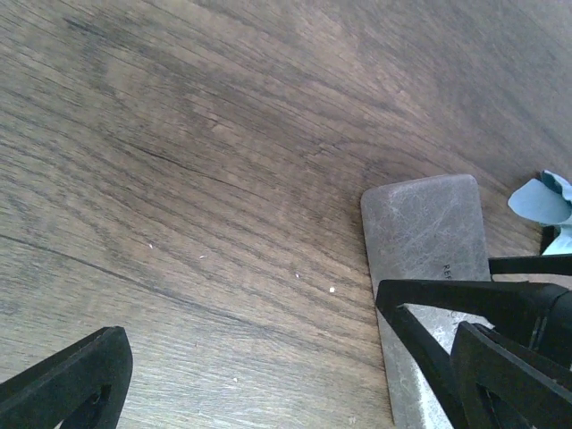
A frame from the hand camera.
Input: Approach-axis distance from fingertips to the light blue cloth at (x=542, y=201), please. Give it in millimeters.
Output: About 167 millimeters along the axis.
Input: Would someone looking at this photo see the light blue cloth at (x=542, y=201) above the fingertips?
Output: Yes.
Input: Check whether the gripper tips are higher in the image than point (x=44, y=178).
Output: No.
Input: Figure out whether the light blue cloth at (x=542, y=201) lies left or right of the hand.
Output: Right!
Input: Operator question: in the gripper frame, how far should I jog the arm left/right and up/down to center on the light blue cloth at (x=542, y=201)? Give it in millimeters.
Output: Move the gripper 188 millimeters to the right and 26 millimeters down.
